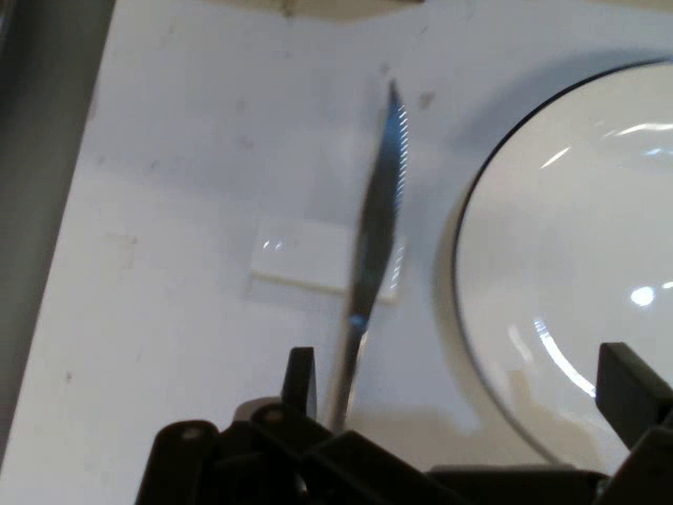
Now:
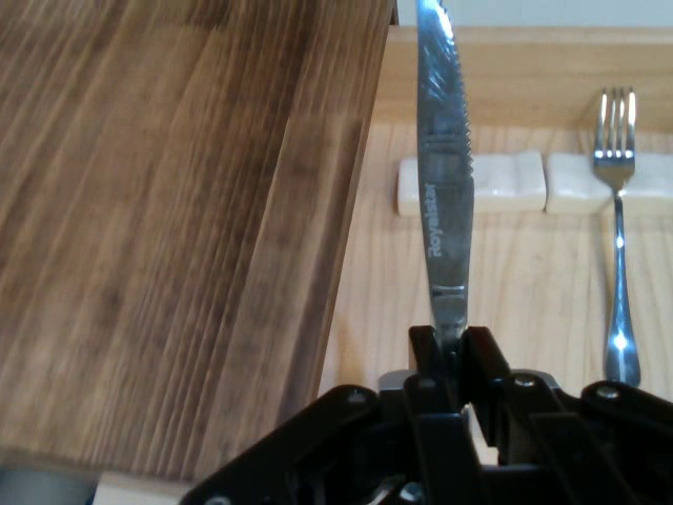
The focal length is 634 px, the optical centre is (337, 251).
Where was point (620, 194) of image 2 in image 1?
out of view
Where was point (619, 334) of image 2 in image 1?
out of view
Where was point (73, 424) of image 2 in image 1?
out of view
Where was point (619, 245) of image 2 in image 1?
out of view
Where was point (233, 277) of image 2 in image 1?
out of view
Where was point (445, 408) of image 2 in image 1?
on the gripper
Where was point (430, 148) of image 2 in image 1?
moved
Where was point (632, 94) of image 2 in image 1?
out of view
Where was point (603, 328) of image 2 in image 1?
out of view
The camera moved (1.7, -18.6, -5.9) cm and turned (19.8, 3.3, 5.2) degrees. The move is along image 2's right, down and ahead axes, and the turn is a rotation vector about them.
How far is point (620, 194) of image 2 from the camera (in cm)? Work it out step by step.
In image 1: out of view, so can't triangulate
Depth by eye ≈ 44.7 cm
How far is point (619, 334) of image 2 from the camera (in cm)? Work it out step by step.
In image 1: out of view, so can't triangulate
Depth by eye ≈ 41.5 cm
